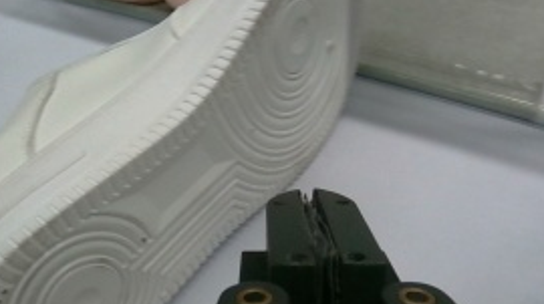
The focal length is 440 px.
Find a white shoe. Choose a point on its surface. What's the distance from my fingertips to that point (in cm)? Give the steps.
Where the fingertips would meet: at (303, 226), depth ≈ 11.2 cm
White shoe: at (156, 139), depth ≈ 16.7 cm
Ahead = object depth - fingertip depth = 16.7 - 11.2 = 5.5 cm
Right of the fingertips ≈ -5.2 cm
Down from the fingertips ≈ -3.0 cm
Total distance = √(ahead² + right² + down²) = √(5.5² + (-5.2)² + (-3.0)²) = 8.1 cm
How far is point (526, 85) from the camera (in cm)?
28.5
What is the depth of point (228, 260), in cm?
22.9
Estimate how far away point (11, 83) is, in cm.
34.8
